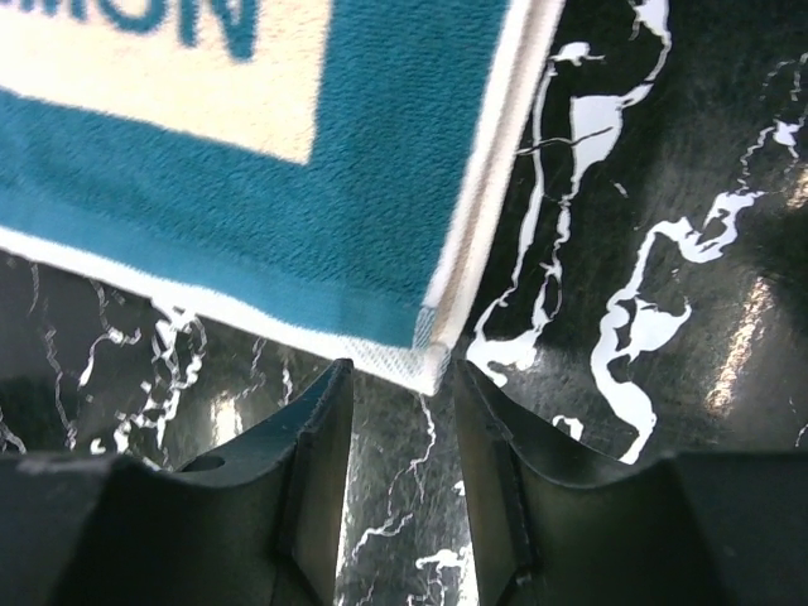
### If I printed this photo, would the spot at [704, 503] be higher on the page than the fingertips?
no

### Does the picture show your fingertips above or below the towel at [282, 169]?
below

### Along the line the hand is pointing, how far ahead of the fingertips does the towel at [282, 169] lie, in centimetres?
4.7 cm

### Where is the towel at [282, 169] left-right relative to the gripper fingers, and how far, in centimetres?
left by 3.6 cm

